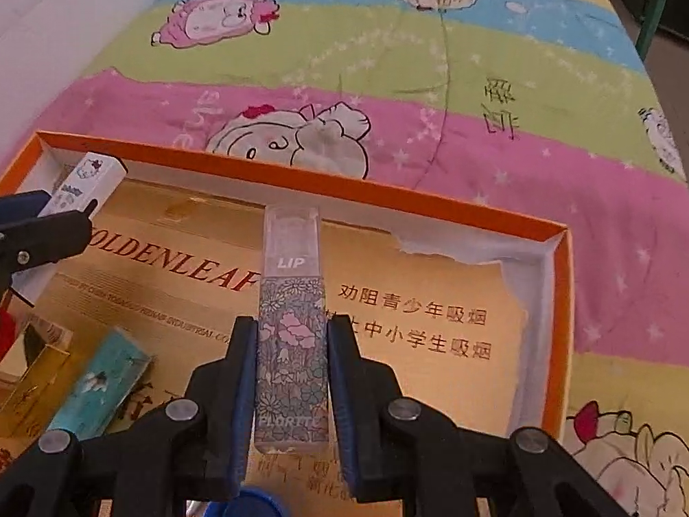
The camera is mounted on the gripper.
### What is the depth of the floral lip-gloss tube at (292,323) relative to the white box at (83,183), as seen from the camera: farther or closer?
Closer.

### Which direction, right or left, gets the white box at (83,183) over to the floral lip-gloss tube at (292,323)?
Right.

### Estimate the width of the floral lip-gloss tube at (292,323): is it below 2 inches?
Yes.

